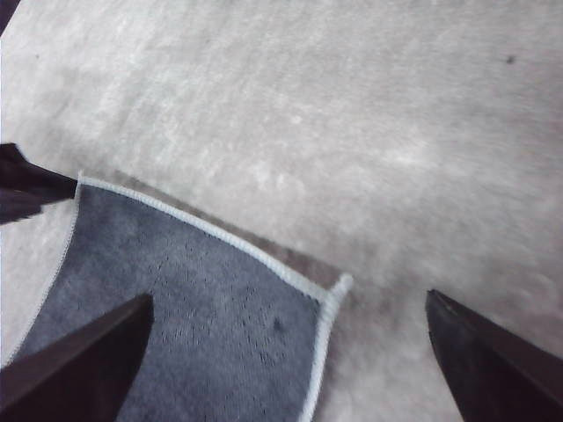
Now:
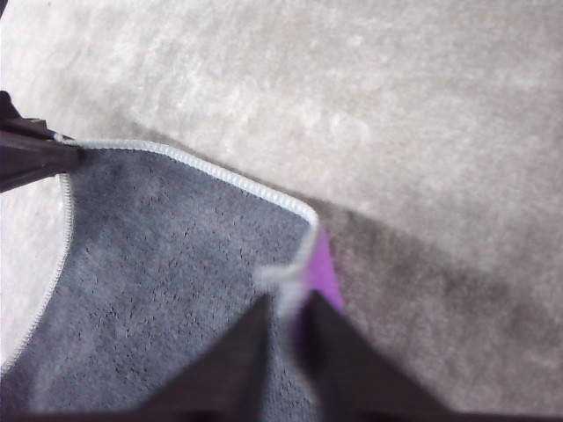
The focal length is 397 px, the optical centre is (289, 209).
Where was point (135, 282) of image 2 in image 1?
[113, 309]
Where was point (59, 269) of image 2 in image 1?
[42, 298]
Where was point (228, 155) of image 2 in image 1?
[197, 201]
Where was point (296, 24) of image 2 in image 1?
[253, 101]
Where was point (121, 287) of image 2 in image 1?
[101, 313]
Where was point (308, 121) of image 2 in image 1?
[260, 178]
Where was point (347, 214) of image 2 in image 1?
[287, 250]
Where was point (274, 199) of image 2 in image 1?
[232, 241]
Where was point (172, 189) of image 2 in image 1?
[149, 229]
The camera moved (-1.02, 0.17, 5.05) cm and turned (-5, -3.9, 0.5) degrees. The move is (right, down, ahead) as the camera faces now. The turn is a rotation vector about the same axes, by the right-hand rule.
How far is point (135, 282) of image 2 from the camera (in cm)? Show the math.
Match in image 1: (113, 309)
Lens distortion: small
With the camera's turn undone = (113, 309) rotated by (5, 3.9, -0.5) degrees = (148, 272)
Parallax in x = 148 - 135 = 13 px
Pixels from centre = 148 - 289 = -141 px
Depth = (focal length · move right - pixels from centre · move ahead) / parallax = (397 · (-1.02) - (-141) · 5.05) / 13 = (-404.94 - (-712.05)) / 13 = 307.11 / 13 = 23.6 cm
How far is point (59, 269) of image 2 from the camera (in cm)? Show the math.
Match in image 1: (42, 298)
Lens distortion: small
With the camera's turn undone = (42, 298) rotated by (5, 3.9, -0.5) degrees = (82, 261)
Parallax in x = 82 - 59 = 23 px
Pixels from centre = 82 - 289 = -207 px
Depth = (focal length · move right - pixels from centre · move ahead) / parallax = (397 · (-1.02) - (-207) · 5.05) / 23 = (-404.94 - (-1045.35)) / 23 = 640.41 / 23 = 27.8 cm
